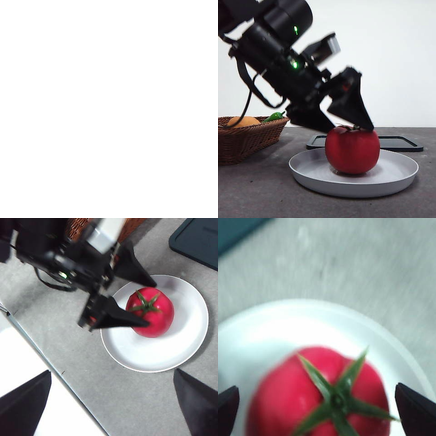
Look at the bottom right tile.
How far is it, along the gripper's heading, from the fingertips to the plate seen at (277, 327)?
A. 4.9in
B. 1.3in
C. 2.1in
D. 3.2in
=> D. 3.2in
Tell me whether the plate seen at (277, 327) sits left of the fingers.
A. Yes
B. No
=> A. Yes
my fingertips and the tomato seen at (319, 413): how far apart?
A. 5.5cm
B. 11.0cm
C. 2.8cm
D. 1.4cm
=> D. 1.4cm
